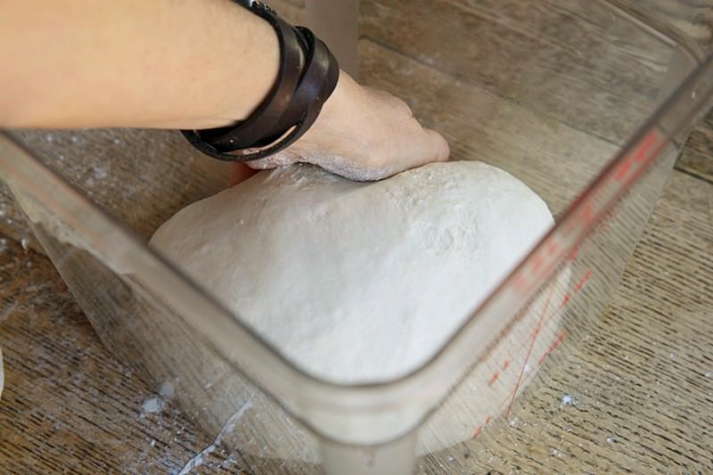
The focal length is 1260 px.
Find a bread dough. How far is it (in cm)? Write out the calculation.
Location: (358, 257)
Edges: (169, 257), (540, 236)
Size in pixels = √((540 − 169)² + (257 − 236)²) = 372 px
True size ≈ 21.0 cm
Depth = focal length × true size ÷ size in pixels = 1260 × 21.0 ÷ 372 = 71.1 cm
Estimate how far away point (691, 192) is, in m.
0.87
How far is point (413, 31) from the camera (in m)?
0.92
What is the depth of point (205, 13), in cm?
60.1
